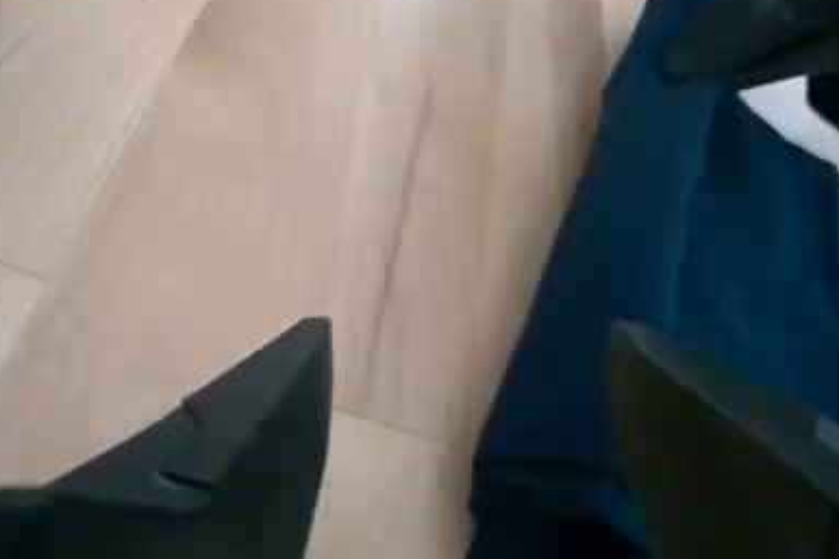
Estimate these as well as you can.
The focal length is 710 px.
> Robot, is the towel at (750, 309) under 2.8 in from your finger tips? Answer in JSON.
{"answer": false}
